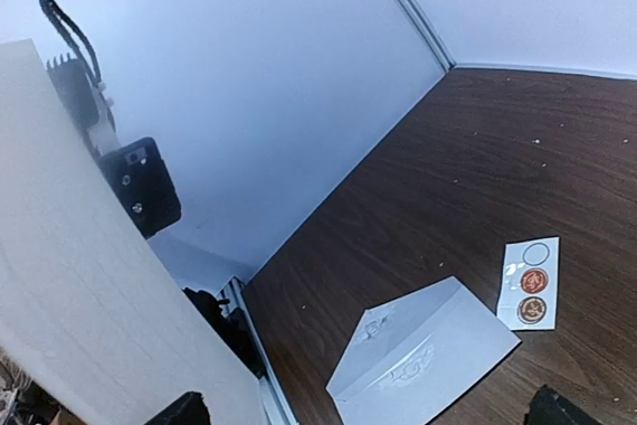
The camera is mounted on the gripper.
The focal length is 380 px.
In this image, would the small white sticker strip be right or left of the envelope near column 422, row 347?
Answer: Right.
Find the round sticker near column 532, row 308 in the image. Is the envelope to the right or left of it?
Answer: Left.
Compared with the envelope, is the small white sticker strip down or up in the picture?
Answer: Up.
